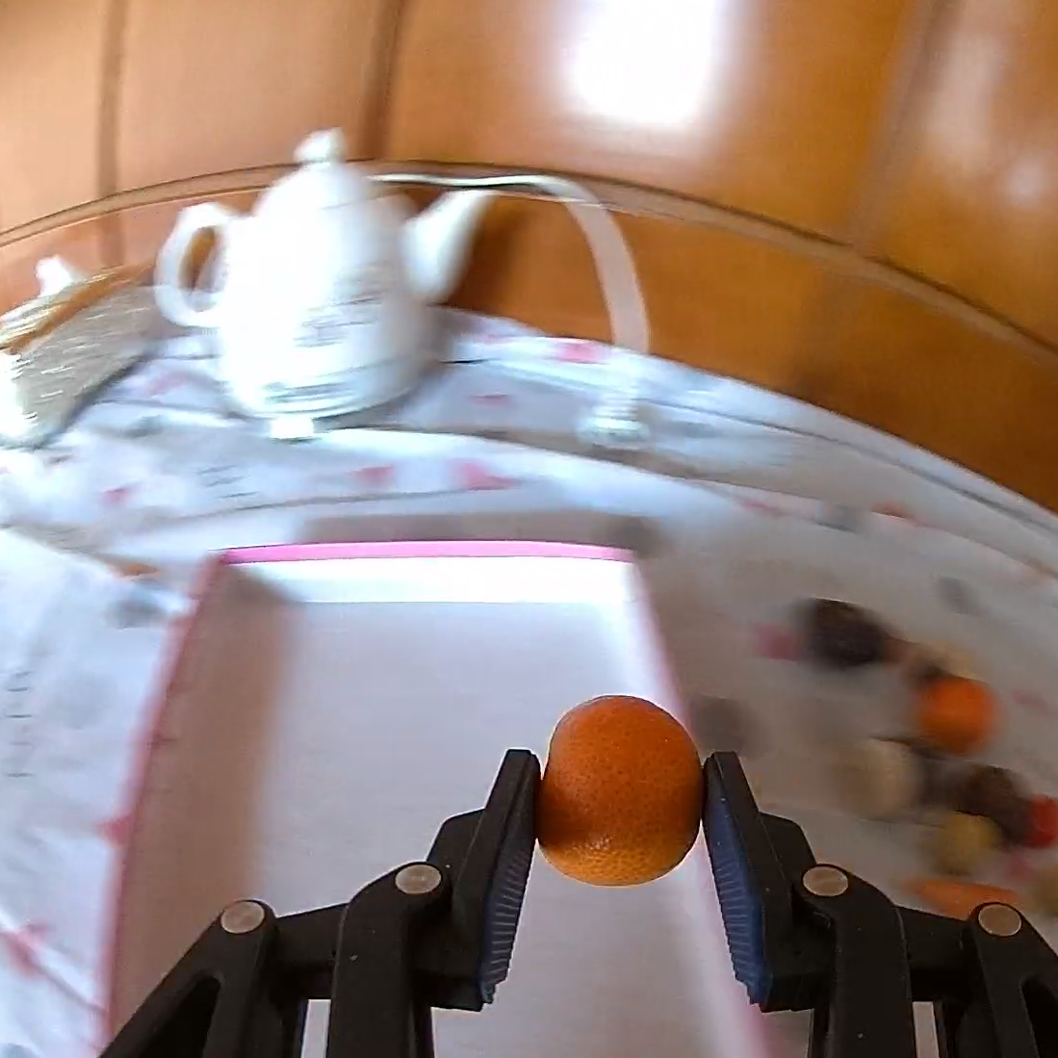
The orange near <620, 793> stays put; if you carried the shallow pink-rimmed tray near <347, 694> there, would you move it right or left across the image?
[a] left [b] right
b
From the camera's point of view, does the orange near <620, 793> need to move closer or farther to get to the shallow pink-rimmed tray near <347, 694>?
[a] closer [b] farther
b
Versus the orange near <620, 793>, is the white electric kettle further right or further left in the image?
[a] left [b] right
a
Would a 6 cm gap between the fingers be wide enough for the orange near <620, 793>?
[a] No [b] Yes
b
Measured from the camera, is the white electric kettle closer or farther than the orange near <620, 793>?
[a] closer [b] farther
b
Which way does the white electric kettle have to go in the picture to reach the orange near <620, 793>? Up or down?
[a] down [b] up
a
